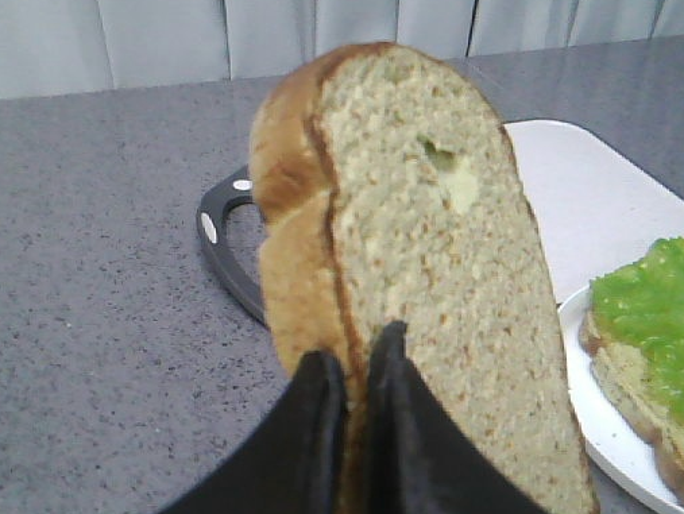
How far is the spot at (304,490) from me, looking through this camera in centimetres?

7.4 centimeters

How far is the spot at (673,363) from me, looking through this camera in centimetres?

32.1 centimeters

How far is the spot at (51,232) from me, looking through this camera in centimetres?

46.7 centimeters

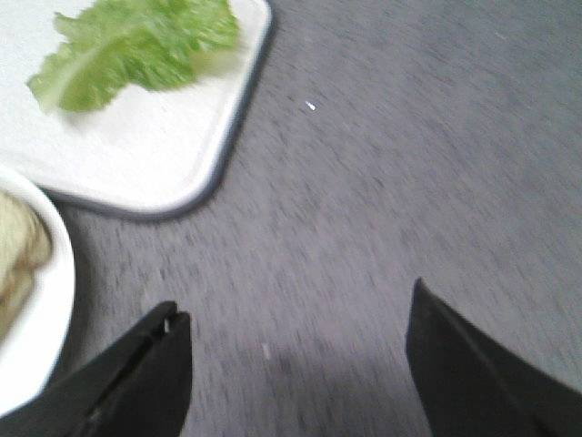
How far is the spot at (513,194) from me, looking through this camera in centimetres?

32.7 centimeters

How far is the spot at (22,117) from me, looking through this camera in centimetres?

30.5 centimeters

How far is the spot at (294,305) from me, looking through this camera in centimetres?

26.2 centimeters

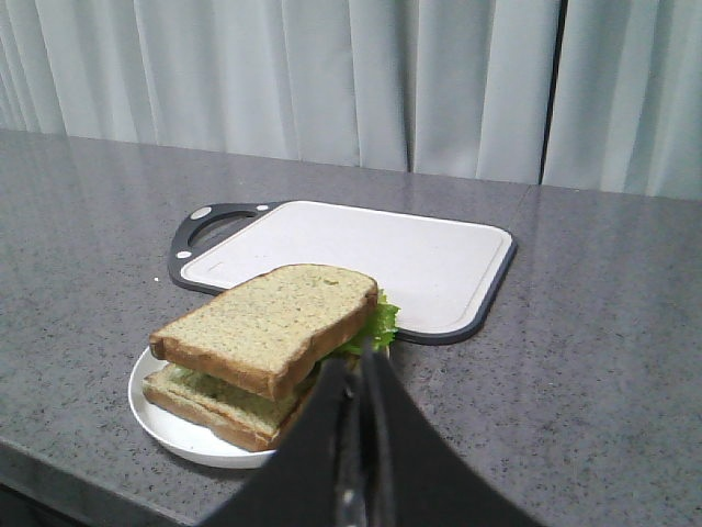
How far is the spot at (519,449) from me, looking through this camera in centimetres?

33.6 centimeters

How far is the spot at (44,265) from me, looking through this camera in centimetres?

59.9 centimeters

How far is the spot at (604,255) from me, looking through this camera in centimetres?

56.9 centimeters

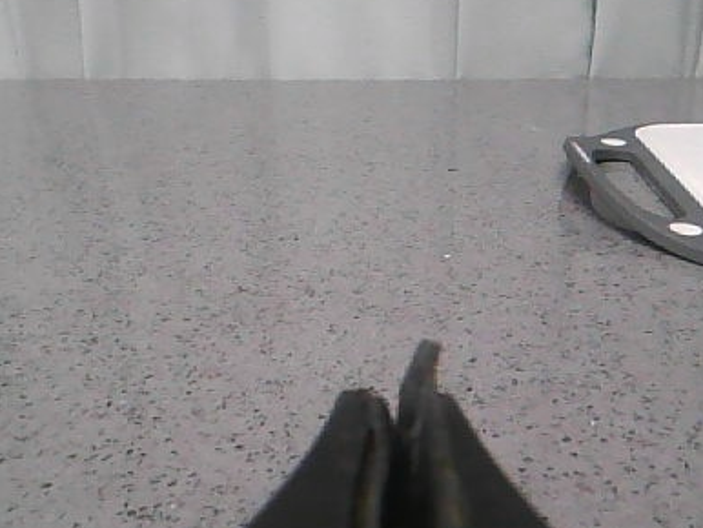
How far is the spot at (319,408) from me, looking through this camera in centimetres?

29.4 centimeters

How far is the spot at (294,417) from me, looking through this camera in centimetres?

29.0 centimeters

How far is the spot at (454,241) from me, looking through this camera in centimetres?

42.5 centimeters

